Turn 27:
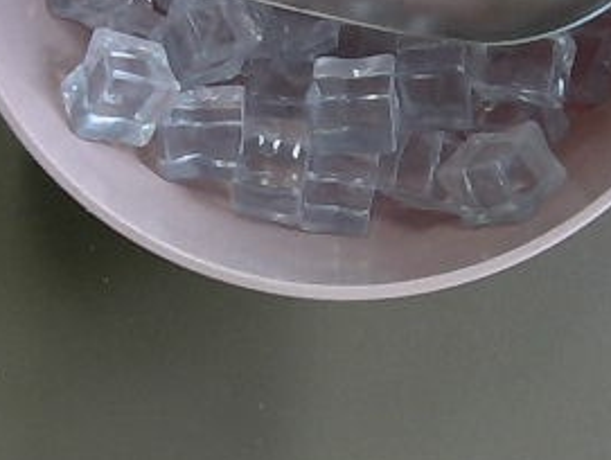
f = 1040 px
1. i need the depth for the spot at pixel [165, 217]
~27.4 cm
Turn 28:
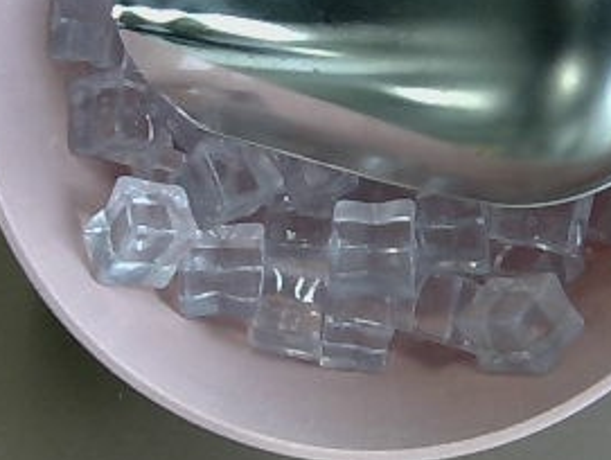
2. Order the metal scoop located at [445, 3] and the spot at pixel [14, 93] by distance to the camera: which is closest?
the metal scoop located at [445, 3]
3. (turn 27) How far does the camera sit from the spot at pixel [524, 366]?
~34.2 cm
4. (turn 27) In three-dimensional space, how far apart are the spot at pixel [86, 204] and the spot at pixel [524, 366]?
~16.1 cm
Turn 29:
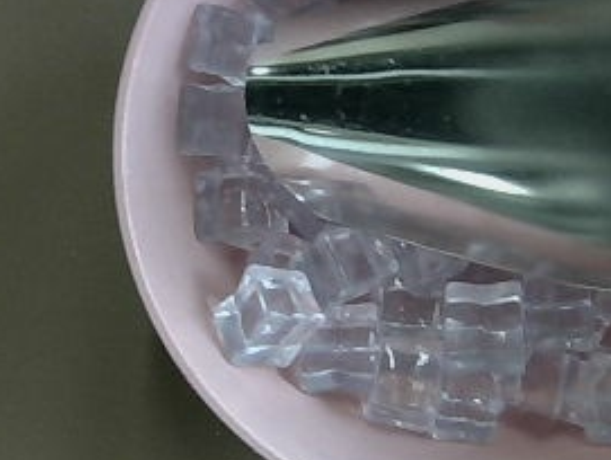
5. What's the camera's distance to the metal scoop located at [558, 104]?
~25.7 cm
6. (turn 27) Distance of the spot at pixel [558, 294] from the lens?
~34.1 cm
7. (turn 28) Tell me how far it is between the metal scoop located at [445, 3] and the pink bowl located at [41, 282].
~11.7 cm
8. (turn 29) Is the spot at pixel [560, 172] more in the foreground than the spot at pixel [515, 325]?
yes
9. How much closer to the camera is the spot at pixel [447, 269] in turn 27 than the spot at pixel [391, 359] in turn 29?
6.3 cm
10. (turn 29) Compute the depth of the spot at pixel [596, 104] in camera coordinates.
~25.4 cm
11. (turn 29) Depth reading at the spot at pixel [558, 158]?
~26.0 cm
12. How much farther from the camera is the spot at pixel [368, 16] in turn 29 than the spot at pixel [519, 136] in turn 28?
4.3 cm
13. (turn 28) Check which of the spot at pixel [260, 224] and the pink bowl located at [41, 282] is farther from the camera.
the spot at pixel [260, 224]
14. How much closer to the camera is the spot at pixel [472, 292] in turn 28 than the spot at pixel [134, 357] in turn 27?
6.4 cm
